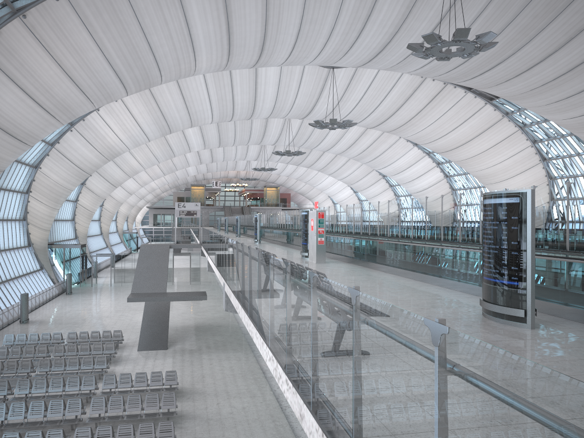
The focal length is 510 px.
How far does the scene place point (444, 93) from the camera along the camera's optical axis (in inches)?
1784

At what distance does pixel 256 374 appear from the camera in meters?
21.1

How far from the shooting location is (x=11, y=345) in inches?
977

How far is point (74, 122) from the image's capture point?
39.7 m

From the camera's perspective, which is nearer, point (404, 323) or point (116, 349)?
point (404, 323)

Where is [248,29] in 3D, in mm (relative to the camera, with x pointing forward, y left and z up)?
(26990, 2298, 10089)

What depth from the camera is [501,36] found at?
29.3m

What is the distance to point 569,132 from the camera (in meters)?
43.7

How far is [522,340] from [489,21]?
26.7 m

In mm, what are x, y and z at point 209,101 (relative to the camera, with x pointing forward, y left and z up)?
(43860, 7196, 10164)

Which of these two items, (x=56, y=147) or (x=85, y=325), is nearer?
(x=85, y=325)

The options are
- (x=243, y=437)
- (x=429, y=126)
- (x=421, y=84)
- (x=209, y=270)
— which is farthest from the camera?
(x=429, y=126)

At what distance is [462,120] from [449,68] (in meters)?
15.6

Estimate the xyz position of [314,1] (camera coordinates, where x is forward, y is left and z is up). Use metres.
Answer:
(25.92, -1.15, 11.12)

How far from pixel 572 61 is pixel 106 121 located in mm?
33837

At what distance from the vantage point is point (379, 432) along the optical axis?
2.47 meters

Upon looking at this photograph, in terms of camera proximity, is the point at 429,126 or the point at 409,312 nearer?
the point at 409,312

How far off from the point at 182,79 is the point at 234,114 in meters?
7.88

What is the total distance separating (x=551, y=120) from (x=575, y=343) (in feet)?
125

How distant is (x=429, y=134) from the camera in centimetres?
5099

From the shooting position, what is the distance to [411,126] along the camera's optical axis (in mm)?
50429

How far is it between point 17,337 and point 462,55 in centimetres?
2530

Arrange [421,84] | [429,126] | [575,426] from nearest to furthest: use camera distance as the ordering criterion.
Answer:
[575,426], [421,84], [429,126]
